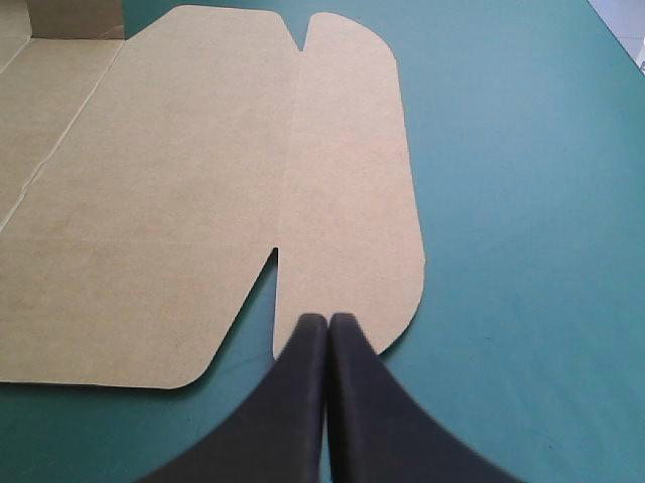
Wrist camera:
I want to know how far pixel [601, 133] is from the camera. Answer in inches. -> 18.1 in.
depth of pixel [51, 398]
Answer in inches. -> Around 10.2 in.
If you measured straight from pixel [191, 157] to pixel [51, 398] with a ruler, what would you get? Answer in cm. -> Just about 20.4 cm.
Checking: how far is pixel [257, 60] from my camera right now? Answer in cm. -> Maybe 52.0 cm.
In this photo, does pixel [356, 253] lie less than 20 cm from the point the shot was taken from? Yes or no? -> no
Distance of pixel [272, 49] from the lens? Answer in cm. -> Looks like 53.7 cm.
